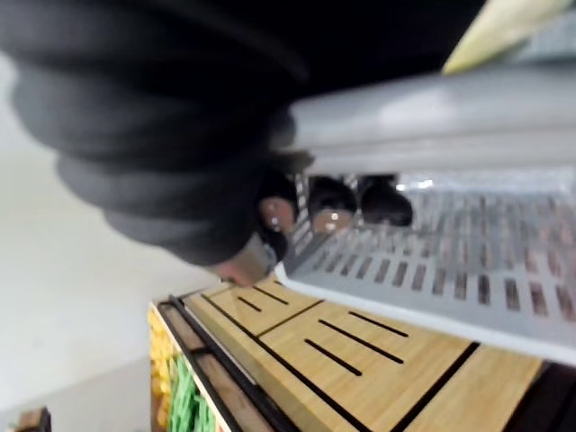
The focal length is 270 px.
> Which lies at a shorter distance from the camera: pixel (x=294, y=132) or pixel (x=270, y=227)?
In this photo, of pixel (x=294, y=132) and pixel (x=270, y=227), the one closer to the camera is pixel (x=294, y=132).
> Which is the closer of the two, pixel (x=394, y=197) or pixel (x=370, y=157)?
Between pixel (x=370, y=157) and pixel (x=394, y=197), the nearer to the camera turns out to be pixel (x=370, y=157).
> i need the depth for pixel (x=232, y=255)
The distance from the camera to pixel (x=232, y=255) is 8.9 cm.
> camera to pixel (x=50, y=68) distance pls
In this image, the depth of pixel (x=50, y=68) is roughly 4.3 cm.
